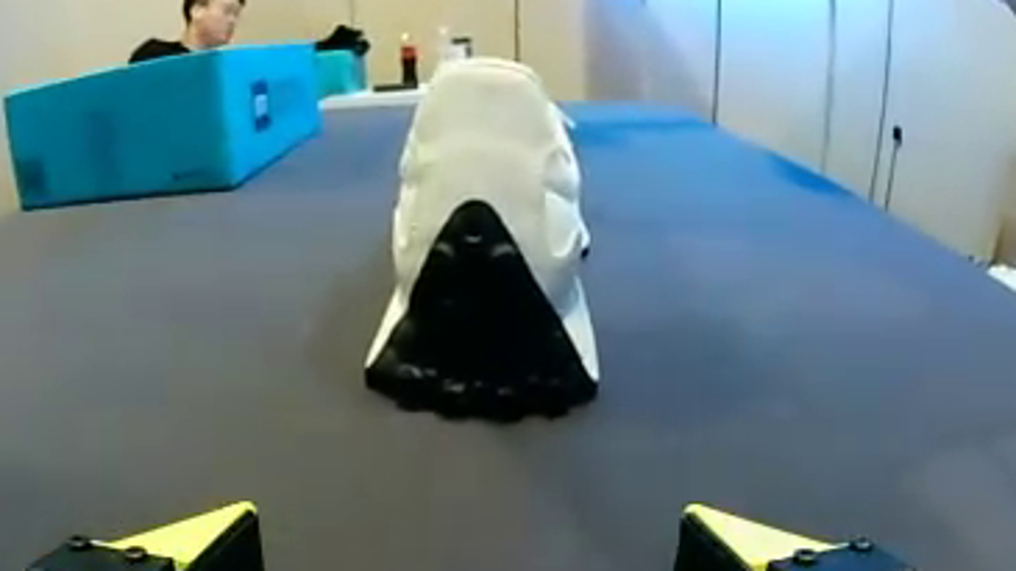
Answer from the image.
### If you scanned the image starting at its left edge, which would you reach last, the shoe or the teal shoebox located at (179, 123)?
the shoe

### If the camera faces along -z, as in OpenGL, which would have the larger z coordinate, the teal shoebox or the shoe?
the shoe

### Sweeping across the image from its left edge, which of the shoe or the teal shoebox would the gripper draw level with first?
the teal shoebox

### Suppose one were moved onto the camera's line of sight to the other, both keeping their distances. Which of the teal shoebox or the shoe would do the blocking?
the shoe

